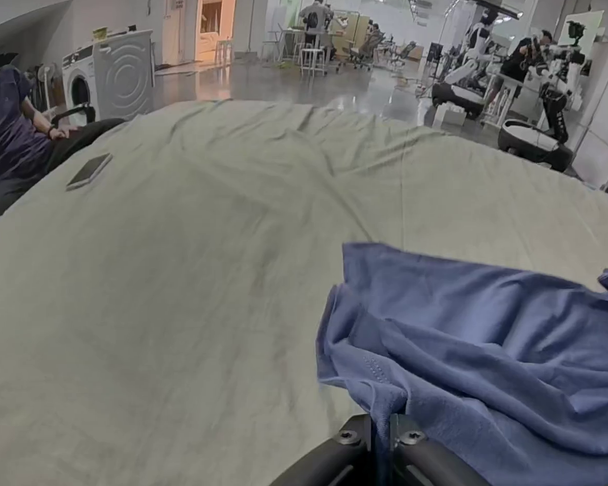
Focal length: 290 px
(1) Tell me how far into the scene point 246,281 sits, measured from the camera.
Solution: 0.32 m
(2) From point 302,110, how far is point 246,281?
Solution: 0.70 m
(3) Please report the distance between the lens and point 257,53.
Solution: 5.80 m
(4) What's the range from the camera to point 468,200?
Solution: 0.49 m
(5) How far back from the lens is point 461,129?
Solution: 2.78 m
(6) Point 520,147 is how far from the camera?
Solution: 2.02 m
